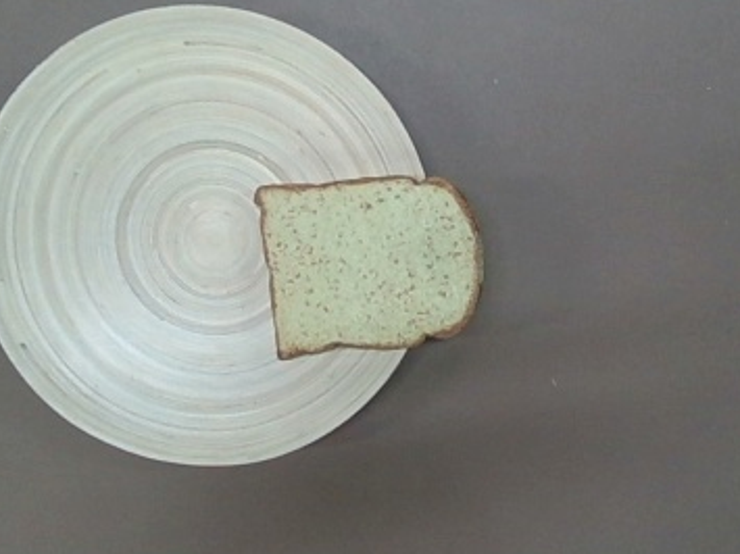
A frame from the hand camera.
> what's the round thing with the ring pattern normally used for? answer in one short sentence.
it's used for serving or holding food.
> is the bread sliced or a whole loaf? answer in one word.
sliced
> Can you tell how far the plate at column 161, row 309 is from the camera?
0.563 m
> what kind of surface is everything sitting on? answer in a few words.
a plain grey-brown surface
